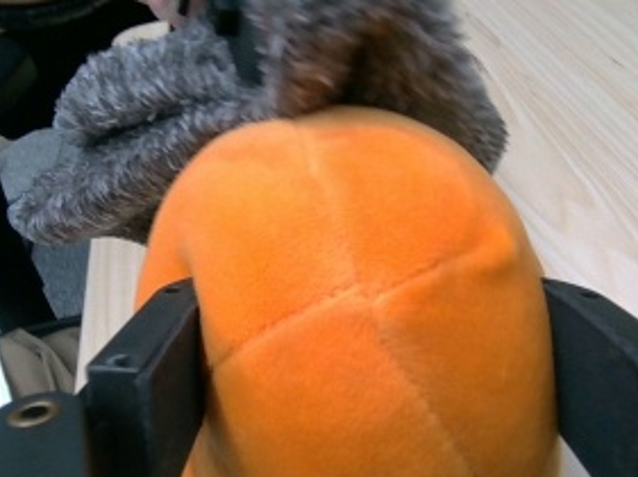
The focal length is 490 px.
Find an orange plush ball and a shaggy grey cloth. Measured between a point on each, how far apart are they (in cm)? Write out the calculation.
Orange plush ball: pixel (339, 226), depth ~ 7.7 cm
Shaggy grey cloth: pixel (373, 53), depth ~ 10.9 cm
Difference across the image ~ 4.2 cm
Depth difference = 10.9 - 7.7 = 3.2 cm
Distance = sqrt(difference across the image**2 + depth difference**2) = sqrt(4.2**2 + 3.2**2) = 5.3 cm
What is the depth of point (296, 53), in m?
0.103
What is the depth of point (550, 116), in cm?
29.5
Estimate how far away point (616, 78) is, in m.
0.312
